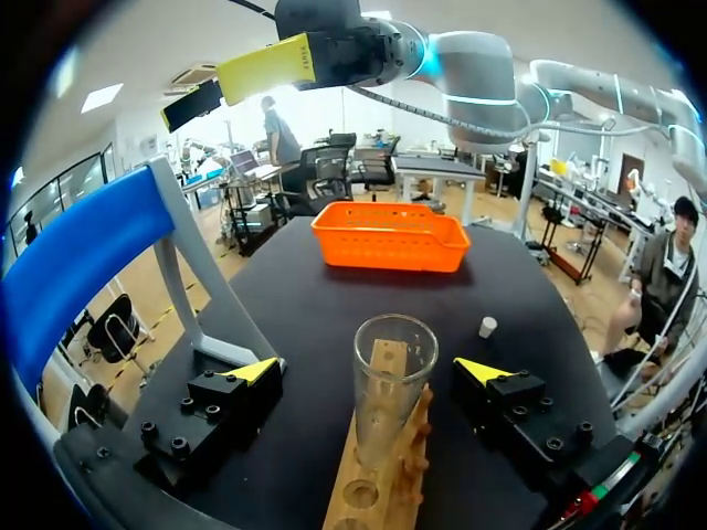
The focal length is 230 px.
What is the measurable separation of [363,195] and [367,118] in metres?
2.328

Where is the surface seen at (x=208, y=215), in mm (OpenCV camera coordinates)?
(-2742, -1064, 3348)

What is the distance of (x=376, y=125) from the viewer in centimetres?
419.3

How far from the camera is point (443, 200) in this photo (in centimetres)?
333.3

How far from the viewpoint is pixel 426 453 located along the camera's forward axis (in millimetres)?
185

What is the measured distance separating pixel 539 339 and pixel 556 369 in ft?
0.202

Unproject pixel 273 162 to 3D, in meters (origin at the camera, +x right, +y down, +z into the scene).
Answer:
(-0.914, -1.138, 2.023)

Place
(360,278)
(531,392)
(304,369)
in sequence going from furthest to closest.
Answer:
(360,278) → (304,369) → (531,392)

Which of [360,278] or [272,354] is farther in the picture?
[360,278]

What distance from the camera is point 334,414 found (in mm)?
228

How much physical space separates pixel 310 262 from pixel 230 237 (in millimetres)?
2536

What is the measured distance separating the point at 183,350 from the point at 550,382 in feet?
1.812

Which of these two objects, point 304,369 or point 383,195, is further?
point 383,195

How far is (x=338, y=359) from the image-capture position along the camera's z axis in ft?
0.960

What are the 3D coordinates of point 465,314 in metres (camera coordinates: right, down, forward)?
(0.160, 0.060, 0.348)

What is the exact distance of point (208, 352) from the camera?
275 millimetres

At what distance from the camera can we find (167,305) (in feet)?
4.851

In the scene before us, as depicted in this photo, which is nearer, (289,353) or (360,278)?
(289,353)

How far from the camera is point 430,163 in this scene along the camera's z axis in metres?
1.728

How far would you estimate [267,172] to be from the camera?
5.803 feet

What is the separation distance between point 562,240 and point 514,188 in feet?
5.729

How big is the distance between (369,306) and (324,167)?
2.097 metres

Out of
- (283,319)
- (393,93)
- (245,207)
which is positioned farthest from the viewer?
(393,93)
